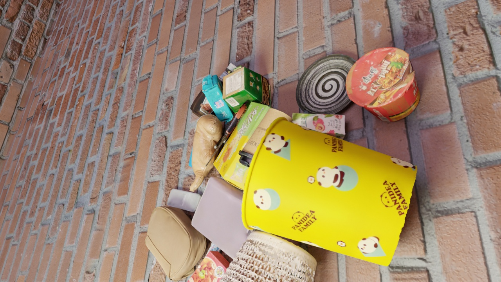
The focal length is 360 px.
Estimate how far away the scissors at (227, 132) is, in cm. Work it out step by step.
Edges: (247, 102), (205, 165)
Real span across the view ≈ 20.5 cm
Apparent span = √((247 − 205)² + (165 − 102)²) = 76 px
Distance from the camera = focal length × real span / apparent span = 360 × 20.5 / 76 = 97.1 cm
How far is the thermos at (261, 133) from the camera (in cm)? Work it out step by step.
Edges: (284, 112), (239, 161)
Real span across the view ≈ 15.0 cm
Apparent span = √((284 − 239)² + (161 − 112)²) = 67 px
Distance from the camera = focal length × real span / apparent span = 360 × 15.0 / 67 = 80.6 cm
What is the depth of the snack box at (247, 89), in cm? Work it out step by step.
Edges: (222, 89), (270, 90)
Real span across the view ≈ 13.7 cm
Apparent span = √((270 − 222)² + (90 − 89)²) = 48 px
Distance from the camera = focal length × real span / apparent span = 360 × 13.7 / 48 = 102.8 cm
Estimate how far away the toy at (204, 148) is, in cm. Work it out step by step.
Edges: (212, 114), (193, 191)
Real span across the view ≈ 23.1 cm
Apparent span = √((212 − 193)² + (191 − 114)²) = 79 px
Distance from the camera = focal length × real span / apparent span = 360 × 23.1 / 79 = 105.3 cm
